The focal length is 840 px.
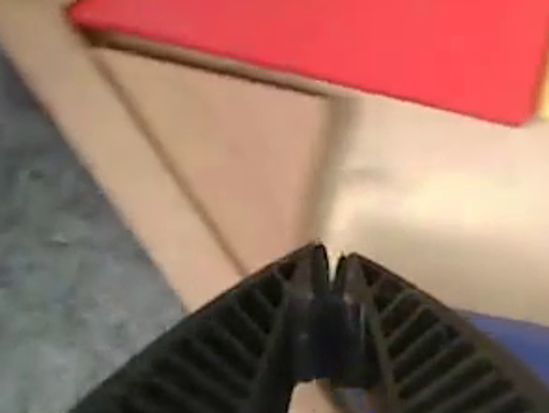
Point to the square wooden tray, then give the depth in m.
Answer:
(133,129), 0.126 m

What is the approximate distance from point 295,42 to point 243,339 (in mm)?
42

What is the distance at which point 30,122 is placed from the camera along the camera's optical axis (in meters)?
0.135

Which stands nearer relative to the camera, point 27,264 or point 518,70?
point 518,70

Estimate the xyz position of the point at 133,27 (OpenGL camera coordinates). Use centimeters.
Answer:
(-2.0, 2.5, -12.2)

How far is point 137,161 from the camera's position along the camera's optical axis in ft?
0.418

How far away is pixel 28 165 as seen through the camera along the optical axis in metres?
0.136

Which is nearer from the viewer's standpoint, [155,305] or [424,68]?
[424,68]

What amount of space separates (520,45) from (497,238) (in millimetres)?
32

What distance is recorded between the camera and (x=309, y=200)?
0.438 feet

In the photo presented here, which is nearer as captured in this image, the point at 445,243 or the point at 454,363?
the point at 454,363

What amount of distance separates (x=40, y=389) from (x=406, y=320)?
0.210ft

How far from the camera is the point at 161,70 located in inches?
5.04

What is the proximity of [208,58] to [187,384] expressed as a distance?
0.049 metres

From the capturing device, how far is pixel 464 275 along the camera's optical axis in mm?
135

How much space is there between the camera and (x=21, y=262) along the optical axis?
140 mm

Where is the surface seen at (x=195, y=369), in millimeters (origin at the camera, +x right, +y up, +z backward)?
(-9, -19, -104)

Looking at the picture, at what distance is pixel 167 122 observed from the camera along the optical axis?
0.425ft
